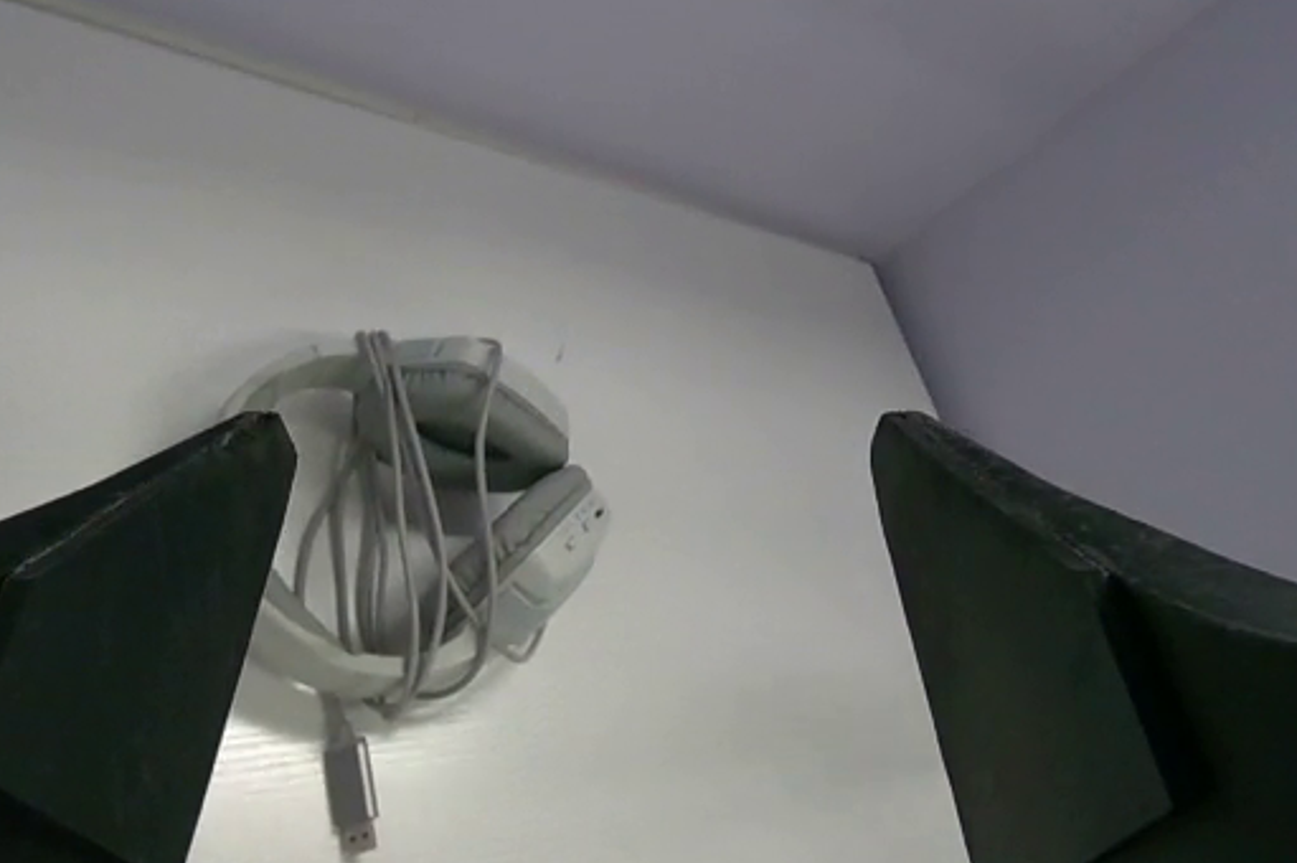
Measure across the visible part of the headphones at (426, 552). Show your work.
Real size ≈ 17.4 cm
Opposite edges: (402, 344), (443, 696)
Size in the image = √((443 - 402)² + (696 - 344)²) = 354 px
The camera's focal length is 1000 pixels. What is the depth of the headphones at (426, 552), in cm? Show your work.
Distance from the camera = focal length · real size / size in the image = 1000 · 17.4 / 354 = 49.2 cm
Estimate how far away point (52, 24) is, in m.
0.586
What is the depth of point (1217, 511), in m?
0.772
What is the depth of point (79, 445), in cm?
46.0
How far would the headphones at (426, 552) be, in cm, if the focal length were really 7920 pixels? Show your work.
Distance from the camera = focal length · real size / size in the image = 7920 · 17.4 / 354 = 389.3 cm
